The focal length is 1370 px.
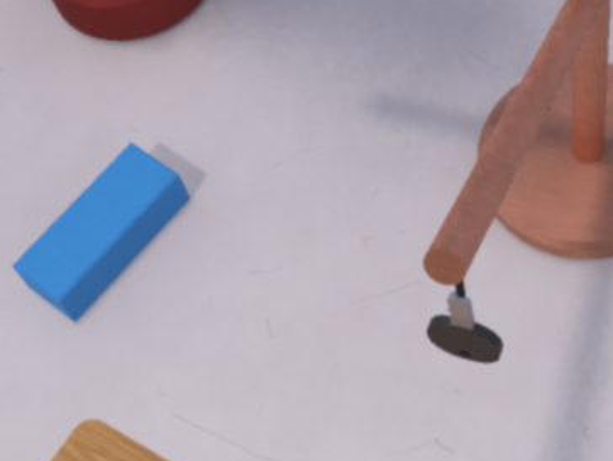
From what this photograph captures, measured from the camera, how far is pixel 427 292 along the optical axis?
0.61 meters

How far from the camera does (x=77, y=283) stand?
24.12 inches

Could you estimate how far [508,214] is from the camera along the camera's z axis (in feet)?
1.98

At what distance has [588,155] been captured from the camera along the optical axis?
0.60 m

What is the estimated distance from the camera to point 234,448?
587 mm

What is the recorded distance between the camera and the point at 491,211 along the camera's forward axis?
397 mm

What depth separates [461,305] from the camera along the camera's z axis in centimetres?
41.4
